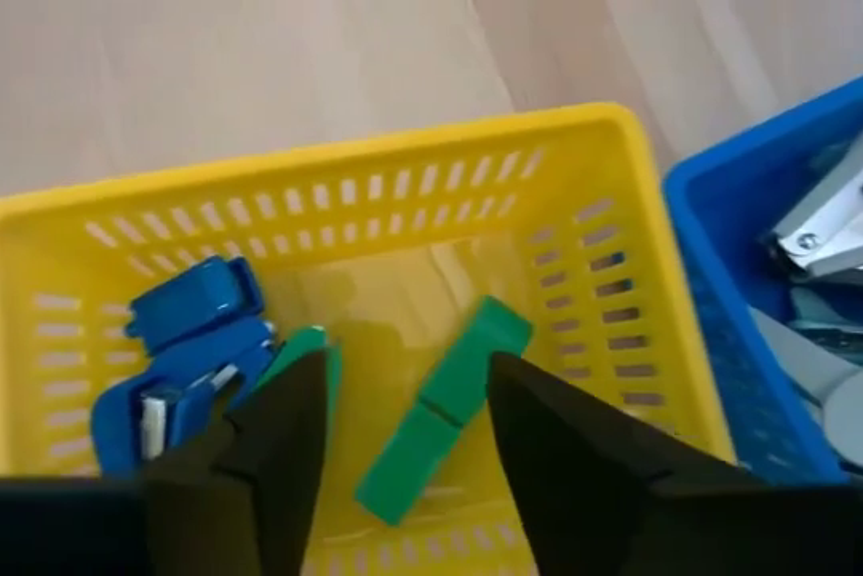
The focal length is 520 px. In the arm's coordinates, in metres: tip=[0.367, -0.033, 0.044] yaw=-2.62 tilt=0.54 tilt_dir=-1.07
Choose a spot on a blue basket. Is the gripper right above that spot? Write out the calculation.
Blue basket: at (777, 146)
Spot straight below the gripper: (396, 378)
Gap right in the picture ≈ 0.095 m
Gap up in the picture ≈ 0.059 m
Picture right, in the arm's axes = (cos(yaw), sin(yaw)) = (cos(-2.62), sin(-2.62)) = (-0.867, -0.498)
Picture up, in the arm's axes = (-sin(yaw), cos(yaw)) = (0.498, -0.867)
Move = gap right · picture right + gap up · picture up = 0.095 · (-0.867, -0.498) + 0.059 · (0.498, -0.867) = (-0.053, -0.098) m
Target = tip + move = (0.367, -0.033) + (-0.053, -0.098) = (0.314, -0.131) m
Distance to move = √((-0.053)² + (-0.098)²) = 0.111 m
Lined up (within 0.02 m)? 0.111 ≥ 0.02, so no
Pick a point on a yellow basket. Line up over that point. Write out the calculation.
Yellow basket: at (387, 226)
Spot straight below the gripper: (396, 378)
Gap right in the picture ≈ -0.004 m
Gap up in the picture ≈ 0.046 m
Picture right, in the arm's axes = (cos(yaw), sin(yaw)) = (cos(-2.62), sin(-2.62)) = (-0.867, -0.498)
Picture up, in the arm's axes = (-sin(yaw), cos(yaw)) = (0.498, -0.867)
Move = gap right · picture right + gap up · picture up = -0.004 · (-0.867, -0.498) + 0.046 · (0.498, -0.867) = (0.026, -0.038) m
Target = tip + move = (0.367, -0.033) + (0.026, -0.038) = (0.393, -0.071) m
Distance to move = √(0.026² + (-0.038)²) = 0.046 m
Lined up before moving (within 0.02 m)? 0.046 ≥ 0.02, so no
